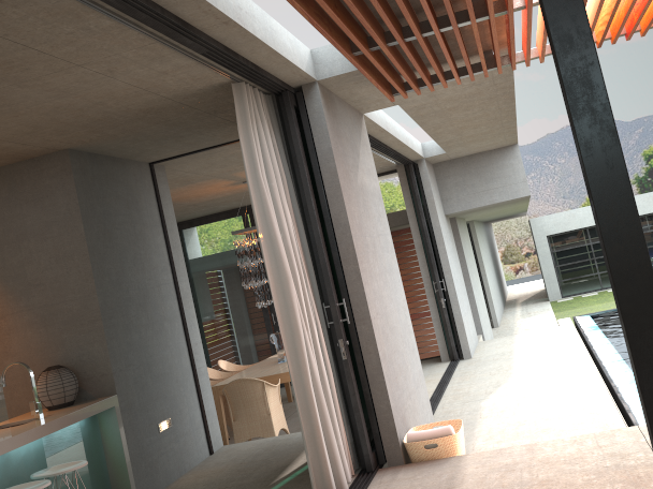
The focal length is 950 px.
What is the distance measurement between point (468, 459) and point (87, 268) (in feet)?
10.9

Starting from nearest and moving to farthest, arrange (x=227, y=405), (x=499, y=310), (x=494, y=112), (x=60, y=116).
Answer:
(x=60, y=116) → (x=494, y=112) → (x=227, y=405) → (x=499, y=310)

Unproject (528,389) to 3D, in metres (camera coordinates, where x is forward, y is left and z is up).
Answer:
(11.17, -2.32, -1.66)

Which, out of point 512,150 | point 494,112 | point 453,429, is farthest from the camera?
point 512,150

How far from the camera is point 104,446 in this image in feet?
24.9

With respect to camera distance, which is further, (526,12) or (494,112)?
(494,112)

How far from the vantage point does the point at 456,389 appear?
40.5ft

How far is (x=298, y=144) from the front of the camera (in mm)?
7136

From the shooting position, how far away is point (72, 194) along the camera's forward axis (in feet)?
25.3

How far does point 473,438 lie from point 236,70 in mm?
4652

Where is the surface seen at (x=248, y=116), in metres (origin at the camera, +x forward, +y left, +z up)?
(6.61, 0.55, 0.90)

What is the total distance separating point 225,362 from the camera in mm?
14248

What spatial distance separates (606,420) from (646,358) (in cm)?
599

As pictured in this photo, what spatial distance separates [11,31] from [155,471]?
4.64 m

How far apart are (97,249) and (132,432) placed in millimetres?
1533

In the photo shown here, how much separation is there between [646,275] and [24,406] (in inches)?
239

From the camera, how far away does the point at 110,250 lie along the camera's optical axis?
809 centimetres

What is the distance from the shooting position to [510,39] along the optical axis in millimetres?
6399

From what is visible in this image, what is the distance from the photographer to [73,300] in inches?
304

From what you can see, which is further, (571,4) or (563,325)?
(563,325)

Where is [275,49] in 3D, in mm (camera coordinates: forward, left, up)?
(6019, 327, 1251)

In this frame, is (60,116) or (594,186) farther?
(60,116)

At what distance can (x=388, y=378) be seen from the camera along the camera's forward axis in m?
7.36
